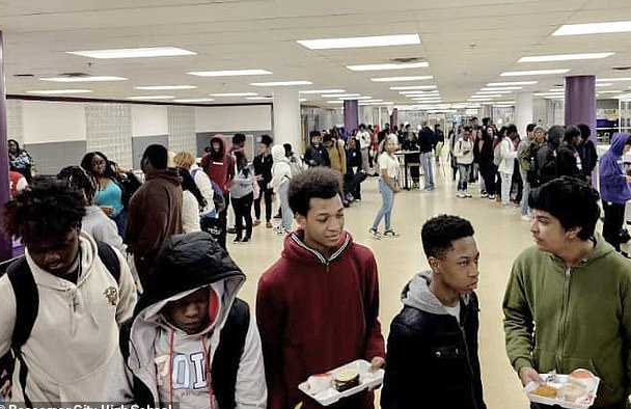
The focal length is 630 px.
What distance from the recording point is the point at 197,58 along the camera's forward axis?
921cm

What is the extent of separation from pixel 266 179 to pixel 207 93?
26.5 feet

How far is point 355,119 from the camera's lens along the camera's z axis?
26.4 meters

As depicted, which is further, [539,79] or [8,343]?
[539,79]

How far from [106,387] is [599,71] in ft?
45.3

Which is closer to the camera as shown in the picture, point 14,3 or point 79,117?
point 14,3

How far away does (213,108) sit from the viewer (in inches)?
1105

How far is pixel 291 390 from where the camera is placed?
2.48m

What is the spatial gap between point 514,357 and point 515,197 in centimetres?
1241

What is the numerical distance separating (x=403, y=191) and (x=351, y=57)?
7.91 meters

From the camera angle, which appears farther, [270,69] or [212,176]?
[270,69]

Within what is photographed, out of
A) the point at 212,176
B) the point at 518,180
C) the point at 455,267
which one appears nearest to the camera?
the point at 455,267

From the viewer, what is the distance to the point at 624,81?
17.6 meters

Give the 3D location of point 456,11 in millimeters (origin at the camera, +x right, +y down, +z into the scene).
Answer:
(1305, -1787, 5872)

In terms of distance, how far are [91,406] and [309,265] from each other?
946 millimetres

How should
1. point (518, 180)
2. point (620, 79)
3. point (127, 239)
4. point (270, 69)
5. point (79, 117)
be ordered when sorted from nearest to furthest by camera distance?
point (127, 239), point (270, 69), point (518, 180), point (620, 79), point (79, 117)

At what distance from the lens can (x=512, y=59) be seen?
10.7 meters

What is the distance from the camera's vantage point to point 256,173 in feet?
38.7

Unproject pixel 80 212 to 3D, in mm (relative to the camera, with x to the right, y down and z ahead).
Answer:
(-905, 30, 2445)

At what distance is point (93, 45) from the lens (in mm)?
7409

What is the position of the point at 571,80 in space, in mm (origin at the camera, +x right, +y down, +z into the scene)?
(6003, -2911, 14831)

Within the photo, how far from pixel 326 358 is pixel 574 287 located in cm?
99

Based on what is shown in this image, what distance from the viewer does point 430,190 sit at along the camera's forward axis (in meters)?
17.0
